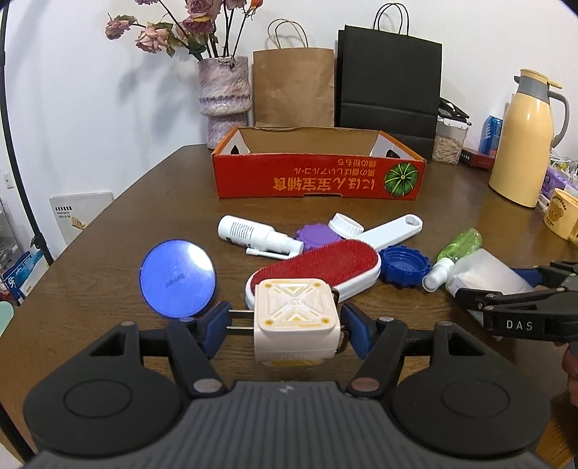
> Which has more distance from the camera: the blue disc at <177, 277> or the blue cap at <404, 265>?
the blue cap
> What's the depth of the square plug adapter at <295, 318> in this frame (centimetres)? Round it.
12 centimetres
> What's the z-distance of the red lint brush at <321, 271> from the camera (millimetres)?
223 millimetres
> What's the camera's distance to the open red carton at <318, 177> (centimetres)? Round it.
38 centimetres
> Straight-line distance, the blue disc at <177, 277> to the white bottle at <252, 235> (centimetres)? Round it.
10 centimetres
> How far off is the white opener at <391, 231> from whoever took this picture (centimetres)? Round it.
29 centimetres
